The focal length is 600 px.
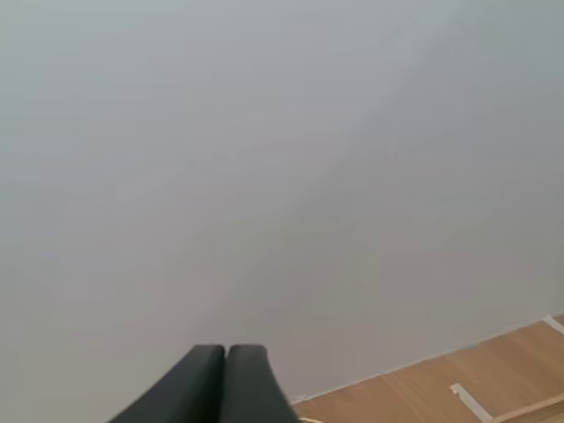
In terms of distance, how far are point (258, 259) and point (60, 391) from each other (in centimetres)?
23.8

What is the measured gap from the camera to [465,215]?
0.657 meters

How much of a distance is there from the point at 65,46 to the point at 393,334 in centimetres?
45.2

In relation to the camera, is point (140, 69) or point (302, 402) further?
point (302, 402)

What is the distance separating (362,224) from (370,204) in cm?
2.3

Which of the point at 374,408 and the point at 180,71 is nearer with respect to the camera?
the point at 180,71

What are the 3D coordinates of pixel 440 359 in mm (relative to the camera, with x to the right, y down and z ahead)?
(187, 175, 697)

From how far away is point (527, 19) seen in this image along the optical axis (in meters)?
0.610

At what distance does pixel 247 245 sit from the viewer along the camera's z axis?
0.601 m

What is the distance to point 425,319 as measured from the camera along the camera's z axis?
684 millimetres

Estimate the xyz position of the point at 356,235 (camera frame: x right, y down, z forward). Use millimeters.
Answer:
(78, 25, 629)

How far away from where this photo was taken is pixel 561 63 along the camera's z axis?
2.082ft

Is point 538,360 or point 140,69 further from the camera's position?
point 538,360

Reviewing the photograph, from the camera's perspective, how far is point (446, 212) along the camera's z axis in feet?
2.132

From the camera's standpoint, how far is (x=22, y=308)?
0.560 meters

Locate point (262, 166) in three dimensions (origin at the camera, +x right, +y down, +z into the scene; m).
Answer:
(-0.018, -0.044, 0.581)

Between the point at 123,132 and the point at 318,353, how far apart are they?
31.6 centimetres

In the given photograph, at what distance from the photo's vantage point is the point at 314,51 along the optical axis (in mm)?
562

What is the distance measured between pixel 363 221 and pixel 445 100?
15.0 cm

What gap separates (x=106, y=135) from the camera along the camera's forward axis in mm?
535

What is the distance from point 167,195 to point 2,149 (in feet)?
0.482
